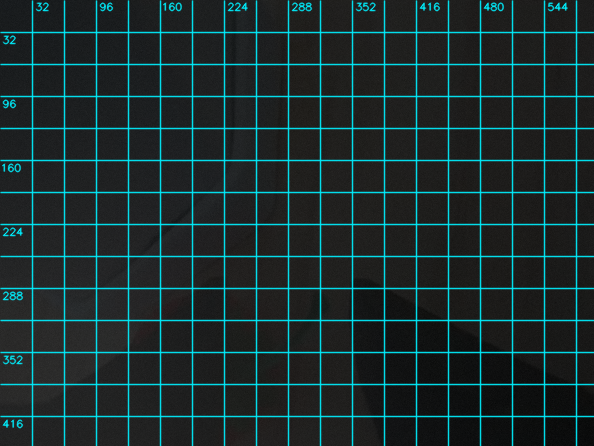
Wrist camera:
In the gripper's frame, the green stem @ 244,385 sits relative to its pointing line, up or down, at 1.2 in down.
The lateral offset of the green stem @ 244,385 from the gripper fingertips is 0.4 in to the left.
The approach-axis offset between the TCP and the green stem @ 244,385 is 0.4 in.
